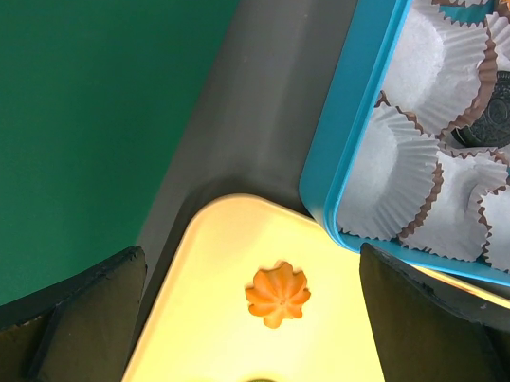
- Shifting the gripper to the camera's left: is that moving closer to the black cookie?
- no
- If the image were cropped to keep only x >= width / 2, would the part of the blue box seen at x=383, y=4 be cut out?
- no
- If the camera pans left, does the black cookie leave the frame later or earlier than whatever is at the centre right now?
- earlier
